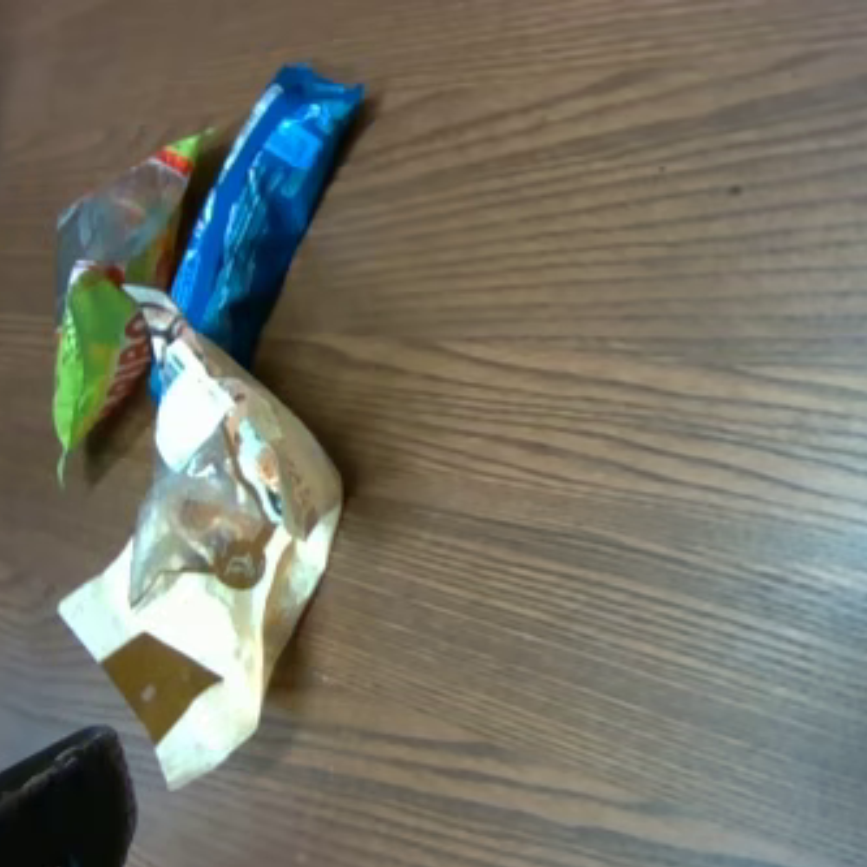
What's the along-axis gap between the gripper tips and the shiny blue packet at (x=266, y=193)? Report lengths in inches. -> 14.0 inches
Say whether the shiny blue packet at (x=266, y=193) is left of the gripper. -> yes
